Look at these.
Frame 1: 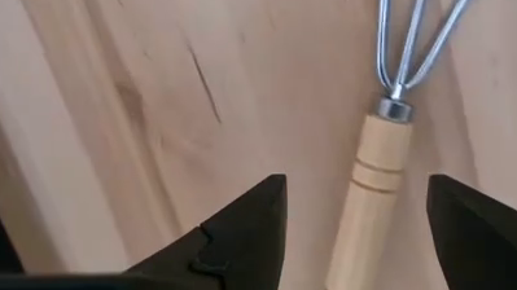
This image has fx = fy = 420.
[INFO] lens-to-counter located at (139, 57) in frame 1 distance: 15.2 cm
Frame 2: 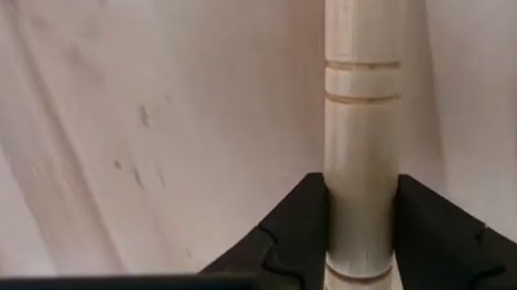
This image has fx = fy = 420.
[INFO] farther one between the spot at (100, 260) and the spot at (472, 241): the spot at (100, 260)
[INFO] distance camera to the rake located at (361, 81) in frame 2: 8.4 cm
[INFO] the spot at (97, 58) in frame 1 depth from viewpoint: 15.5 cm
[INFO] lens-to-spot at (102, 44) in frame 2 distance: 12.6 cm
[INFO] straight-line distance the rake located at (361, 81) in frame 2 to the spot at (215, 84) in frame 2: 5.0 cm
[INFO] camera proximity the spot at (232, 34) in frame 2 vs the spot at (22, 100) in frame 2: the spot at (232, 34) in frame 2
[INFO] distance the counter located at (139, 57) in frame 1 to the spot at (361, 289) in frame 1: 11.3 cm
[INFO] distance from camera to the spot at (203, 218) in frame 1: 16.6 cm
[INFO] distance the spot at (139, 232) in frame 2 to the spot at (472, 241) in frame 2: 11.2 cm
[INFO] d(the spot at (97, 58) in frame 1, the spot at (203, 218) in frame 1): 6.9 cm
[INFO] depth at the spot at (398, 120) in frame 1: 13.3 cm
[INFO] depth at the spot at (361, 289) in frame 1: 14.9 cm
